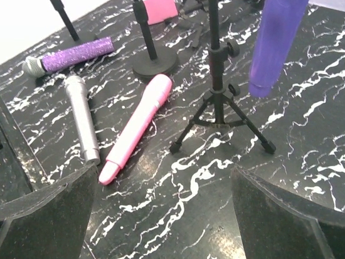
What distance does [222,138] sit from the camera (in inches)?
16.41

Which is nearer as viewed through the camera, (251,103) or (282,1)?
(282,1)

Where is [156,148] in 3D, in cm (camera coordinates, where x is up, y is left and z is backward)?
(-3.3, 2.8, -43.1)

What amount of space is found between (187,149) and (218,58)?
0.167 metres

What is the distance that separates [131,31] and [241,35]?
30.3cm

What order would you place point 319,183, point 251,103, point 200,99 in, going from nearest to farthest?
point 319,183, point 251,103, point 200,99

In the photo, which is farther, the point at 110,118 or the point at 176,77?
the point at 176,77

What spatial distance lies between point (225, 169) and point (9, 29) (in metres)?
0.782

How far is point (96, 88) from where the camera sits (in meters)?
0.569

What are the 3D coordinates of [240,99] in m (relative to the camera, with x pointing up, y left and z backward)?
(0.056, -0.125, -0.464)

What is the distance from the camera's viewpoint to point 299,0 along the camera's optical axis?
0.196 m

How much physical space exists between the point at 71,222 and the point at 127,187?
0.292m

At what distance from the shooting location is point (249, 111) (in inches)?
17.36

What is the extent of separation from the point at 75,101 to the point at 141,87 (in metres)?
0.142

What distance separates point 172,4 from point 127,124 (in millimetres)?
411

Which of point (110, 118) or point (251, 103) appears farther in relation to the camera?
point (110, 118)

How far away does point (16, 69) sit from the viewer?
0.696 metres

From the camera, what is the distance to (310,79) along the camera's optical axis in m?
0.461

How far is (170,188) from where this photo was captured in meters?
0.379

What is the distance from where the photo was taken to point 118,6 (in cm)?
81.3

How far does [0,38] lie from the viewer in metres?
0.743

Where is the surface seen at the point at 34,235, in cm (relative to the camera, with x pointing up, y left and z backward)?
(-3.5, 4.5, -7.7)

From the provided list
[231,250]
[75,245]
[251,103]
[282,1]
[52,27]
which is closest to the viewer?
[75,245]
